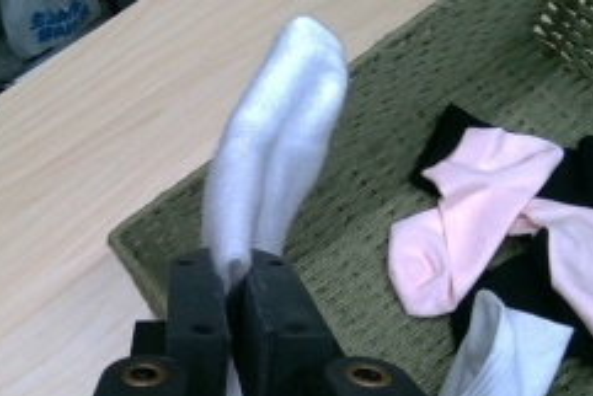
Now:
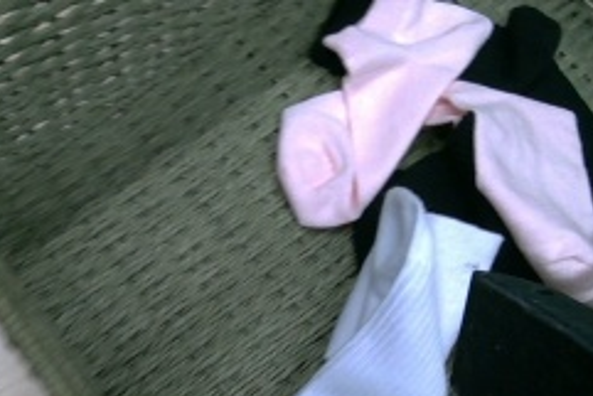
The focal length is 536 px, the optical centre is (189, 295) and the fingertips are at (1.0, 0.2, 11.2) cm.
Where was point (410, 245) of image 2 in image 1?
[495, 336]
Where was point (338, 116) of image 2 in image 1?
[435, 229]
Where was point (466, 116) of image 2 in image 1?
[541, 231]
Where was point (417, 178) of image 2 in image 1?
[501, 278]
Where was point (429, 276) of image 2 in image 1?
[512, 359]
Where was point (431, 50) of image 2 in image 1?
[511, 176]
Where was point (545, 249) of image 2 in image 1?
out of view
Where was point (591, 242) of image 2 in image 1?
out of view
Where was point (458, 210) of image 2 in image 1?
[537, 304]
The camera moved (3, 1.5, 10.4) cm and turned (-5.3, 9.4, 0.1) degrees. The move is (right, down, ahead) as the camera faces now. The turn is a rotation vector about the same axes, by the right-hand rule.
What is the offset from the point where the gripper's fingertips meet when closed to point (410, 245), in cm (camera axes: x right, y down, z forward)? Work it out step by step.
Same point in image 1: (495, 336)
Lens distortion: small
Without the rotation = (495, 336) rotated by (5.3, -9.4, -0.1) degrees = (387, 285)
Disparity in y = 285 - 245 = 40 px
Pixels from centre = 285 - 295 = -10 px
Depth = (focal length × move down - pixels from centre × move ahead) / disparity = (536 × 1.5 - (-10) × 10.4) / 40 = (804 - (-104)) / 40 = 908 / 40 = 22.7 cm
Right of the camera = (x - centre x) × depth / focal length = (410 - 189) × 22.7 / 536 = 9.4 cm
Down from the camera = (y - centre y) × depth / focal length = (245 - 295) × 22.7 / 536 = -2.1 cm
From the fingertips = (right, down, depth) - fingertips = (9.4, -2.1, 22.7) - (1.0, 0.2, 11.2) = (8.4, -2.3, 11.5) cm
Would closing now pinch that exact spot? no
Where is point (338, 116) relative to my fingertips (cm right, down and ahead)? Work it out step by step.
Same point in image 1: (435, 229)
Lens distortion: small
Without the rotation = (435, 229) rotated by (5.3, -9.4, -0.1) degrees = (338, 183)
Disparity in y = 183 - 116 = 67 px
Pixels from centre = 183 - 295 = -112 px
Depth = (focal length × move down - pixels from centre × move ahead) / disparity = (536 × 1.5 - (-112) × 10.4) / 67 = (804 - (-1164.8)) / 67 = 1968.8 / 67 = 29.4 cm
Right of the camera = (x - centre x) × depth / focal length = (338 - 189) × 29.4 / 536 = 8.2 cm
Down from the camera = (y - centre y) × depth / focal length = (116 - 295) × 29.4 / 536 = -9.8 cm
From the fingertips = (right, down, depth) - fingertips = (8.2, -9.8, 29.4) - (1.0, 0.2, 11.2) = (7.2, -10.0, 18.2) cm
Would closing now pinch that exact spot? no
